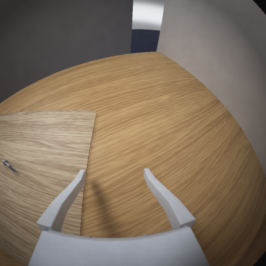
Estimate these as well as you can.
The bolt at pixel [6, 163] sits 8 inches from the gripper's fingertips.
